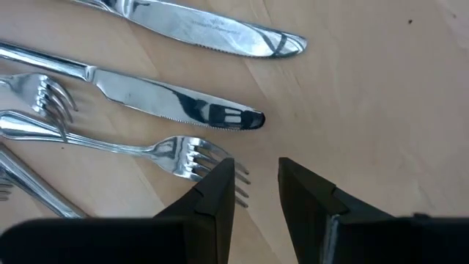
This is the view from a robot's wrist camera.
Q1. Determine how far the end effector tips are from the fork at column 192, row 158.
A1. 55 millimetres in a straight line.

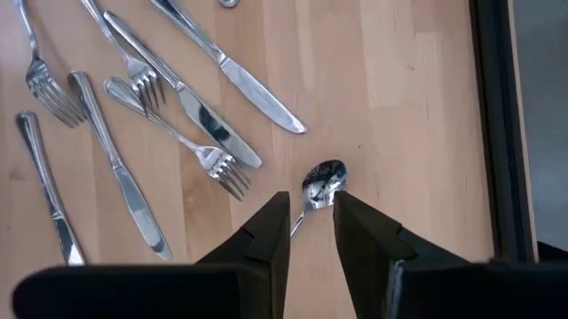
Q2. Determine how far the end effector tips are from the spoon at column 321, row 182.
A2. 156 millimetres in a straight line.

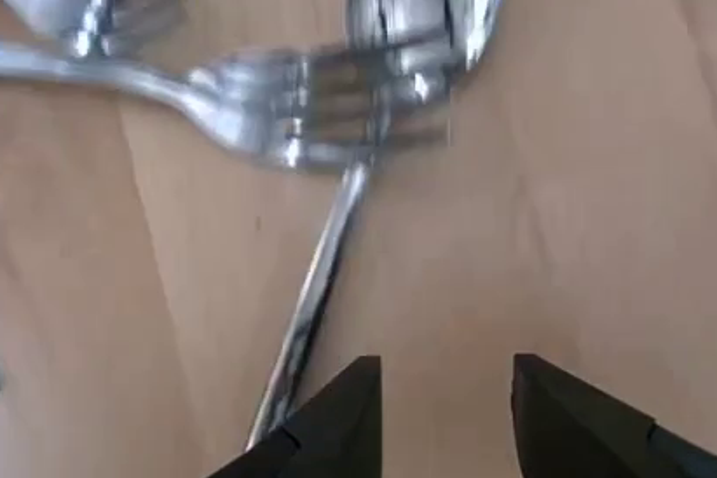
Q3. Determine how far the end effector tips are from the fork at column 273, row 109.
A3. 85 millimetres in a straight line.

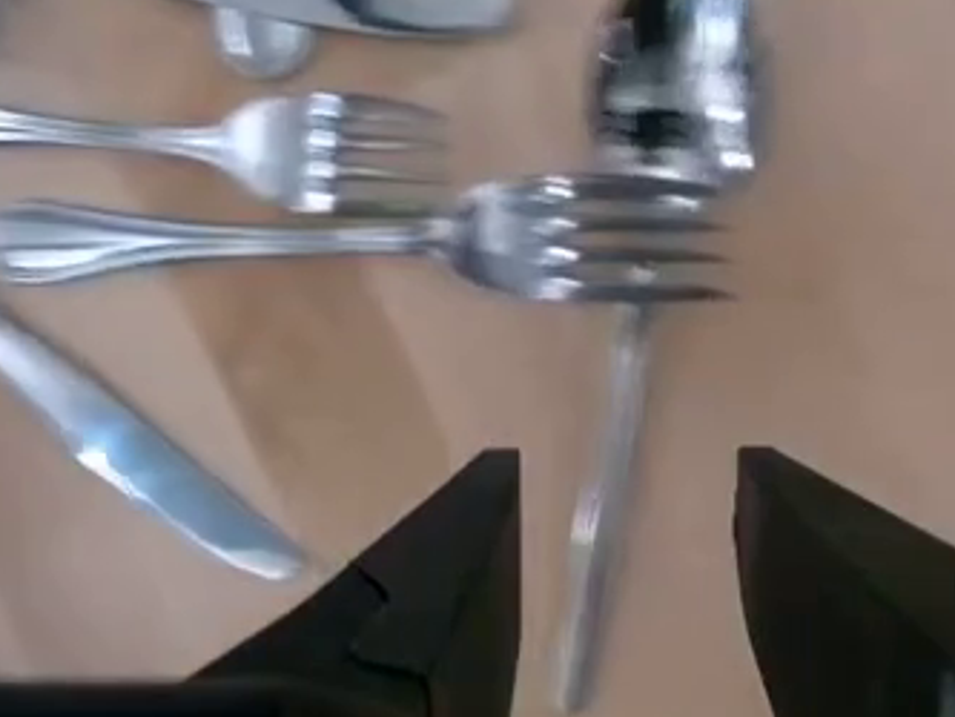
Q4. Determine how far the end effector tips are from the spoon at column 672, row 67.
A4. 110 millimetres in a straight line.

